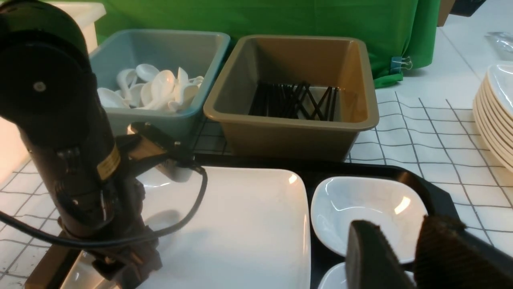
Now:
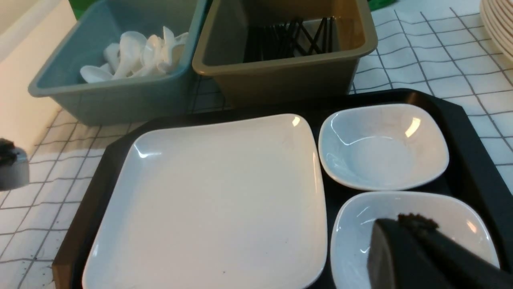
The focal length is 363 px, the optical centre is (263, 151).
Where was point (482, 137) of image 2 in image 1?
[466, 226]
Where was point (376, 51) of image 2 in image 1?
[374, 127]
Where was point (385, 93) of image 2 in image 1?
[378, 167]
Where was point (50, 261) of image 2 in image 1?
[22, 277]
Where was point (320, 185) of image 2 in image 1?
[307, 246]
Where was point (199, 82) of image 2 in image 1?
[204, 123]
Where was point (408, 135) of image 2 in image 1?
[397, 212]
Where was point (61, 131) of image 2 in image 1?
hidden
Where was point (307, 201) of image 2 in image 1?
[292, 260]
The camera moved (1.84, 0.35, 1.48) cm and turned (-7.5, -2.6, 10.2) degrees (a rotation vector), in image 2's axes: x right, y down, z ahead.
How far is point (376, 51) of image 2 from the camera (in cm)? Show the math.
Same point in image 1: (374, 127)
Lens distortion: small
With the camera's turn undone = (374, 127) rotated by (7.5, 2.6, -10.2) degrees = (384, 56)
Parallax in x = 384 - 376 = 8 px, too small to triangulate
Depth by eye ~ 59.0 cm
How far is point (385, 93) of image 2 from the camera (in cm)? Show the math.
Same point in image 1: (378, 167)
Lens distortion: small
With the camera's turn undone = (378, 167) rotated by (7.5, 2.6, -10.2) degrees = (394, 97)
Parallax in x = 394 - 385 = 9 px, too small to triangulate
Depth by eye ~ 48.3 cm
